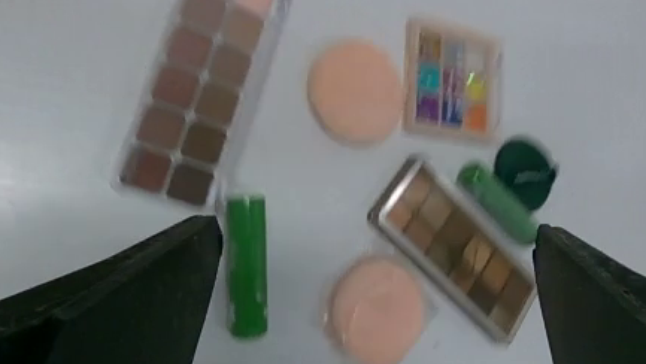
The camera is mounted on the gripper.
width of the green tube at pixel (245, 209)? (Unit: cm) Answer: 1.7 cm.
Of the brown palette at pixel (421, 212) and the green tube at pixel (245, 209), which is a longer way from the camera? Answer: The brown palette.
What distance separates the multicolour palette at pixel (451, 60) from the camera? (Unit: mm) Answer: 372 mm.
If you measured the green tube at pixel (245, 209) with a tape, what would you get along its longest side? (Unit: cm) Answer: 6.7 cm.
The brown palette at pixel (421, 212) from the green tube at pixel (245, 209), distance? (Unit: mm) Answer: 111 mm.
